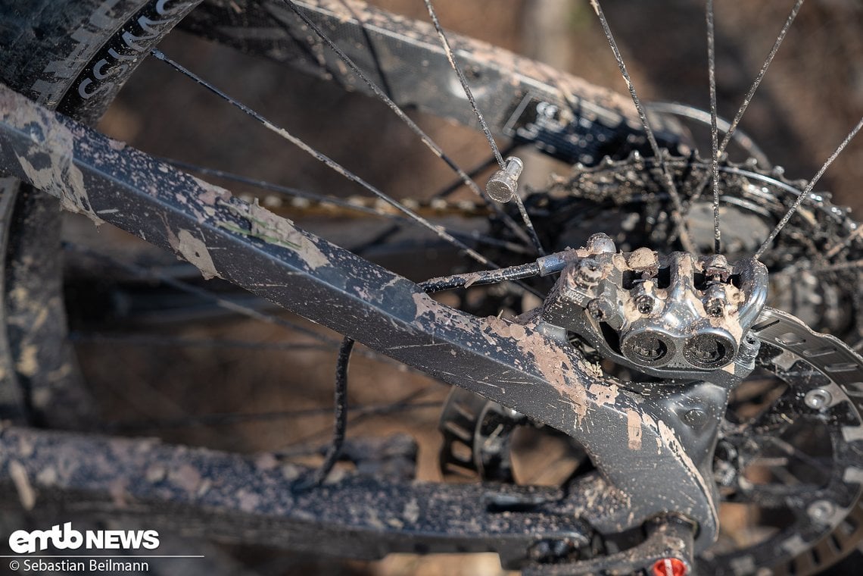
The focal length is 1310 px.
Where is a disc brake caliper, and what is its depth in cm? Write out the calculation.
Location: (663, 310)
Opposite edges: (553, 291), (751, 326)
Apparent size = √((751 − 553)² + (326 − 291)²) = 201 px
Actual size ≈ 7.7 cm
Depth = focal length × actual size / apparent size = 1310 × 7.7 / 201 = 50.2 cm
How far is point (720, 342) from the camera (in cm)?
50.0
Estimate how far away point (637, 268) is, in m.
0.506
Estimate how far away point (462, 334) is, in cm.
51.8
